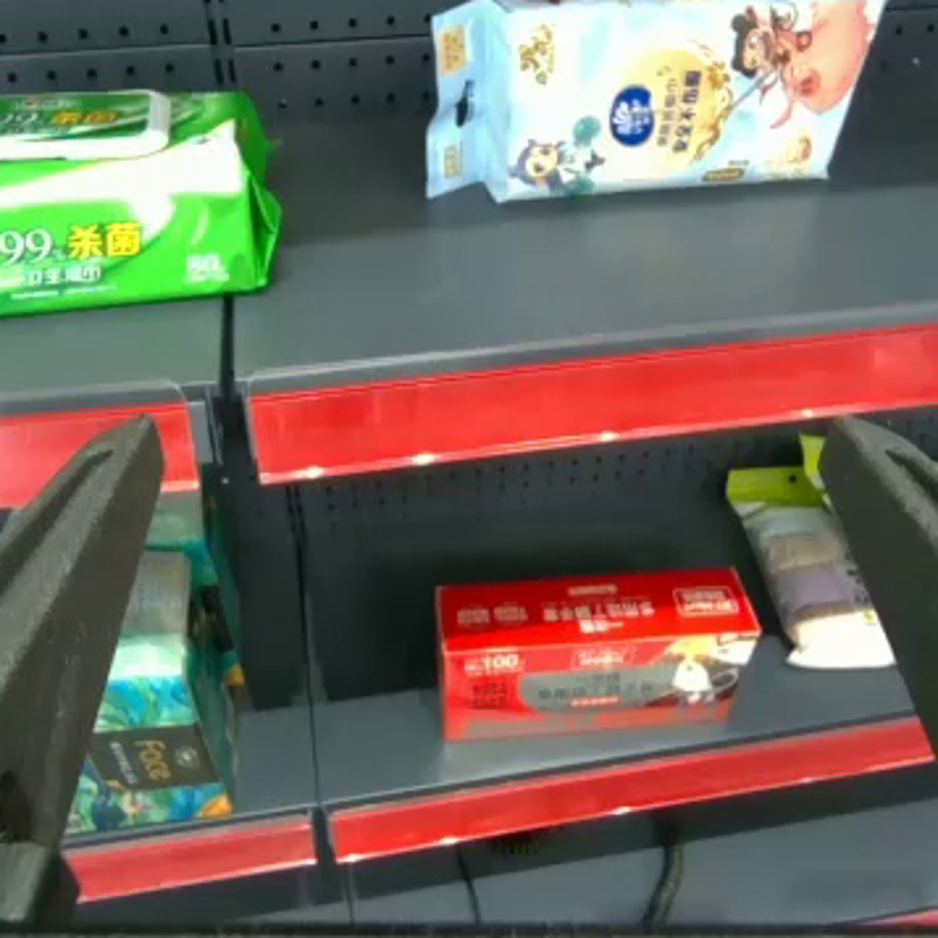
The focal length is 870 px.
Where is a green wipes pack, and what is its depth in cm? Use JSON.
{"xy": [40, 203], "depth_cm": 38.7}
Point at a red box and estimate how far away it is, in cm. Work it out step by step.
Pixel: (597, 650)
Edge pixels: (440, 663), (755, 641)
Apparent size = sqrt((755 - 440)^2 + (663 - 641)^2) = 316 px
Real size: about 23.6 cm
Distance = focal length * real size / apparent size = 870 * 23.6 / 316 = 65.0 cm
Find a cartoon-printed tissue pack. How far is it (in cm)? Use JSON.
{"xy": [645, 93], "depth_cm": 46.3}
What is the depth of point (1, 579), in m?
0.095
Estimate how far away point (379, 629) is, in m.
0.794
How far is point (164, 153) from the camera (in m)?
0.393
